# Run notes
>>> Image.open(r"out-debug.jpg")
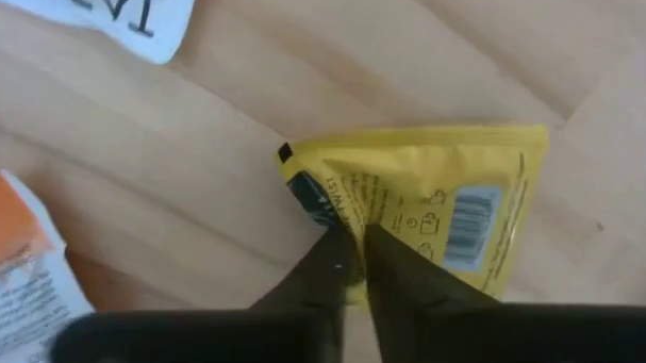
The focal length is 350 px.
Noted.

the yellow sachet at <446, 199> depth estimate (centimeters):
9.8
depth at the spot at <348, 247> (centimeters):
8.7
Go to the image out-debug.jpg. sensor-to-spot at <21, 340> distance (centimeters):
9.6
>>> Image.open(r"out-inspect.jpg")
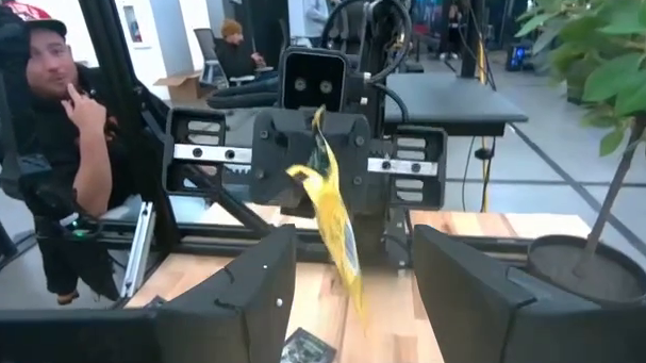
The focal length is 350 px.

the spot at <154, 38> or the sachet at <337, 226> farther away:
spot at <154, 38>
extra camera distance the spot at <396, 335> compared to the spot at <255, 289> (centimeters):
38.5
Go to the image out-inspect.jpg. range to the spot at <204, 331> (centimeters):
4.1
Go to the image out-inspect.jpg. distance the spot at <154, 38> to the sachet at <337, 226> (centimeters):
495.0
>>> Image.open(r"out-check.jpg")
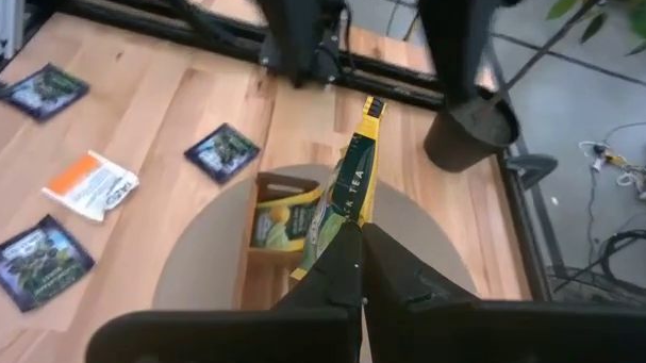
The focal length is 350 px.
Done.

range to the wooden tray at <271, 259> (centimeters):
36.3
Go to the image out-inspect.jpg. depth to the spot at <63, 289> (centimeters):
131.6
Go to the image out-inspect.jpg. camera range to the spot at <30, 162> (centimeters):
58.8
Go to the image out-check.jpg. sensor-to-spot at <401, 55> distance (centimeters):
67.3
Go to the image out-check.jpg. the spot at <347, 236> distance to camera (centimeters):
9.3
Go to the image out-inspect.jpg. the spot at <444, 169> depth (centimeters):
23.3
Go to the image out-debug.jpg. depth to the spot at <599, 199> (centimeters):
10.8
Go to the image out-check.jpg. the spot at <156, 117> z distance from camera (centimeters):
45.3
